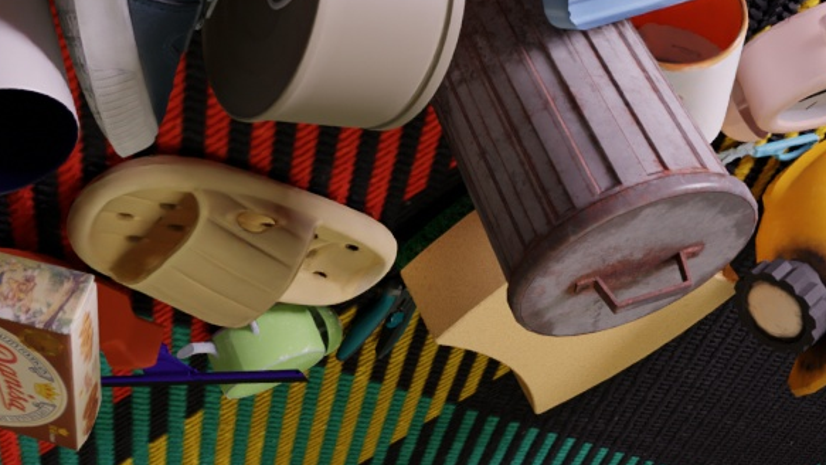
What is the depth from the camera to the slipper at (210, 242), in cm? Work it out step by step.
Edge pixels: (79, 194), (369, 290)
Real span across the line of sight ≈ 19.7 cm
Span in the image = sqrt((369 - 79)^2 + (290 - 194)^2) = 305 px
Focal length ≈ 1300 px
Distance = focal length * real span / span in the image = 1300 * 19.7 / 305 = 84.0 cm
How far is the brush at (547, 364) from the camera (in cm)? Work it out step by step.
Edge pixels: (402, 269), (677, 336)
Real span across the line of sight ≈ 21.3 cm
Span in the image = sqrt((677 - 402)^2 + (336 - 269)^2) = 283 px
Distance = focal length * real span / span in the image = 1300 * 21.3 / 283 = 97.8 cm
